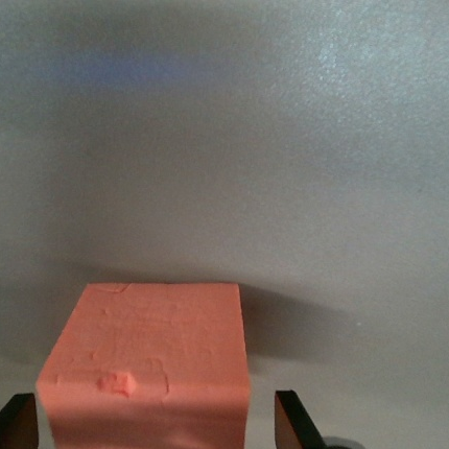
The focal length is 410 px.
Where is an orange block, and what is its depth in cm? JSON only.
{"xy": [144, 385], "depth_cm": 11.5}
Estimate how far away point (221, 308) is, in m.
0.149
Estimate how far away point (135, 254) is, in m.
0.164
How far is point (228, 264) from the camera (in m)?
0.162
